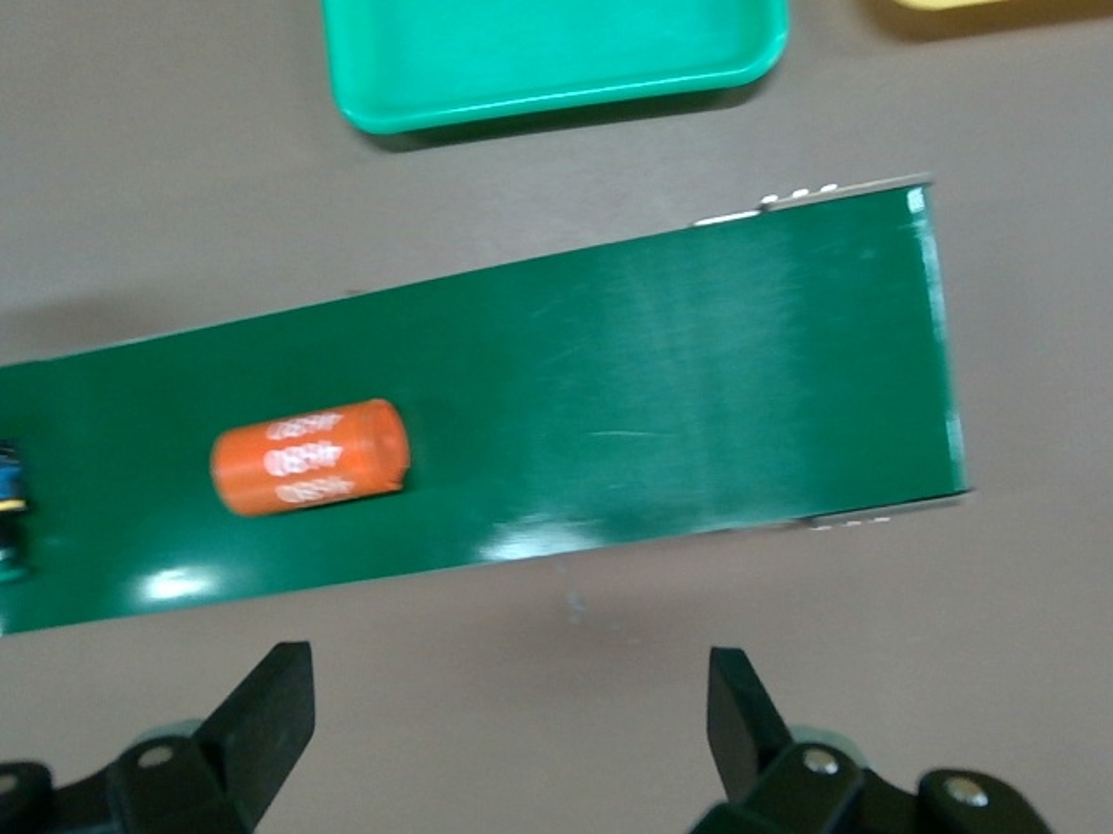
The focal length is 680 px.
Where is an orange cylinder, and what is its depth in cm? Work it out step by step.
Pixel: (345, 452)
Edge pixels: (214, 479), (405, 441)
Size in the image = sqrt((405 - 214)^2 + (479 - 441)^2) = 195 px
Actual size ≈ 9.4 cm
Depth = focal length * actual size / size in the image = 680 * 9.4 / 195 = 32.8 cm
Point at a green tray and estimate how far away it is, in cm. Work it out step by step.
Pixel: (414, 65)
Edge pixels: (331, 66), (771, 66)
Size in the image = 771 - 331 = 440 px
Actual size ≈ 24.4 cm
Depth = focal length * actual size / size in the image = 680 * 24.4 / 440 = 37.7 cm
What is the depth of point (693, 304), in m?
0.326
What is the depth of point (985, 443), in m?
0.388
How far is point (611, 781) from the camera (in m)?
0.429
